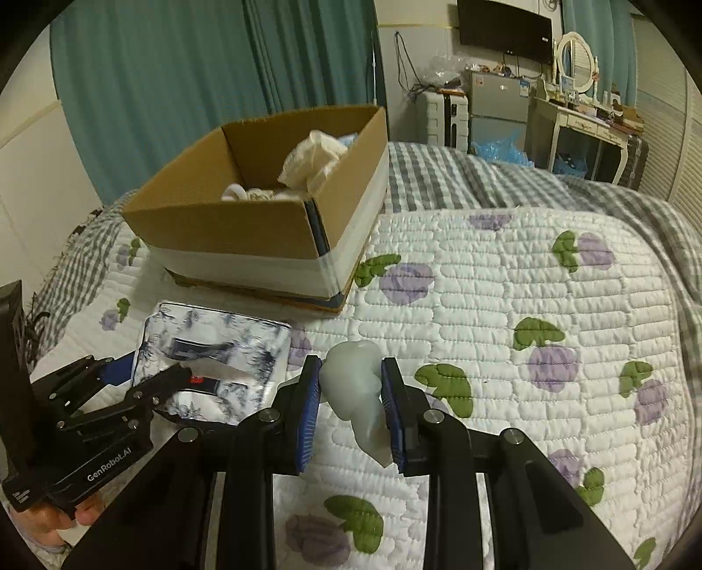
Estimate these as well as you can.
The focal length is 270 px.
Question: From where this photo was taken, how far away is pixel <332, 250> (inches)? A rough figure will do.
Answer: Approximately 7 in.

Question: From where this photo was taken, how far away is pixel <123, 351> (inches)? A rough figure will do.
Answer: Approximately 10 in.

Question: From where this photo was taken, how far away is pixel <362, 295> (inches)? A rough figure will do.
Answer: Approximately 9 in.

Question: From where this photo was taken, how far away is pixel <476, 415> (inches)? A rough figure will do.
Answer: Approximately 6 in.

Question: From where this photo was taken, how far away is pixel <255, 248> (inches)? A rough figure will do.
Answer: Approximately 7 in.

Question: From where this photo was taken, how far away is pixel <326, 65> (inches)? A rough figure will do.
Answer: Approximately 56 in.

